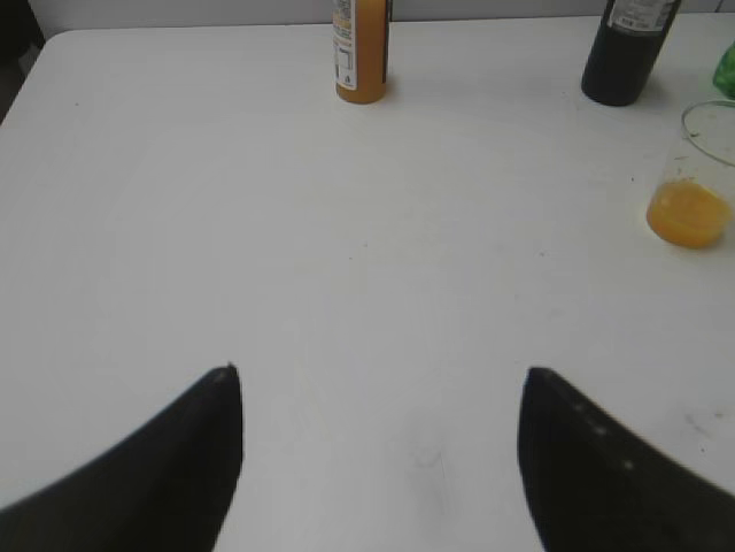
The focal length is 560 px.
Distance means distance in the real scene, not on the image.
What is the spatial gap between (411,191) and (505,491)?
0.808 ft

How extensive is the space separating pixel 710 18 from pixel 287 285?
607mm

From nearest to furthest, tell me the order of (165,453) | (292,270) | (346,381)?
(165,453) → (346,381) → (292,270)

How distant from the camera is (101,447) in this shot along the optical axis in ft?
1.10

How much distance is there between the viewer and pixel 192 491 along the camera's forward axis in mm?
92

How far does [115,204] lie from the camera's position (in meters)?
0.46

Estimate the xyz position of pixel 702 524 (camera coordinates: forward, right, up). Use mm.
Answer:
(66, 39, -31)

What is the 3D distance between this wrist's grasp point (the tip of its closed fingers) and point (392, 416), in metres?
0.24

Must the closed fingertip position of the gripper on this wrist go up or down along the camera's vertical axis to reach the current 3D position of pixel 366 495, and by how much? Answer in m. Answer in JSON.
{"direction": "down", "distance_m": 0.102}

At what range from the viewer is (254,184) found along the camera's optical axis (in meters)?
0.48

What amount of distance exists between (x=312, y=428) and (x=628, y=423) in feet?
0.63

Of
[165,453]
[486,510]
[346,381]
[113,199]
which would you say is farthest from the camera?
[113,199]

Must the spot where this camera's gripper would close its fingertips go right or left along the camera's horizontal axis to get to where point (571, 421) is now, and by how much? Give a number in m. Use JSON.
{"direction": "right", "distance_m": 0.031}

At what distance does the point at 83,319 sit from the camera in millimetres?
390

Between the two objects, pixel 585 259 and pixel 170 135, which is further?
pixel 170 135

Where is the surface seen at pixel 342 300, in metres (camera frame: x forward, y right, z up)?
(0.404, -0.018, -0.031)

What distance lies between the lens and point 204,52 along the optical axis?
60.5cm

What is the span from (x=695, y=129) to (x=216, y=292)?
1.198ft

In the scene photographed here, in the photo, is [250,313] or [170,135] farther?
[170,135]

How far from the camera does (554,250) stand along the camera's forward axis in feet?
1.43

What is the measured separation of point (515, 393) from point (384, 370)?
0.08 meters

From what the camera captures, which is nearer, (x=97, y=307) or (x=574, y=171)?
(x=97, y=307)

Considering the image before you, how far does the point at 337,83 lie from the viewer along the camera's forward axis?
553 millimetres

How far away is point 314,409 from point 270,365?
0.143 feet

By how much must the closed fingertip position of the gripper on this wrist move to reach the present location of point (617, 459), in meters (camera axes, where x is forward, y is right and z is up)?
(-0.038, 0.034, 0.002)

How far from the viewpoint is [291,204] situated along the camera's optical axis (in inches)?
18.25

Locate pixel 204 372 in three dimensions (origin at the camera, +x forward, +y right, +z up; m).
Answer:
(0.366, -0.105, -0.074)
